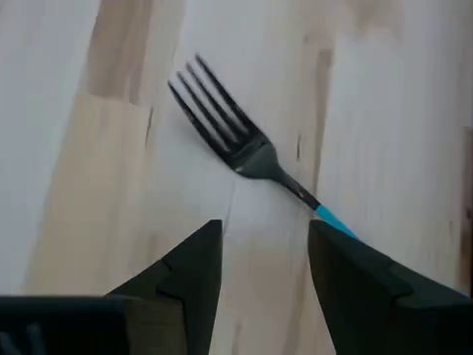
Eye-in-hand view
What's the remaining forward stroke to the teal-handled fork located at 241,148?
0.07 m along the approach axis.

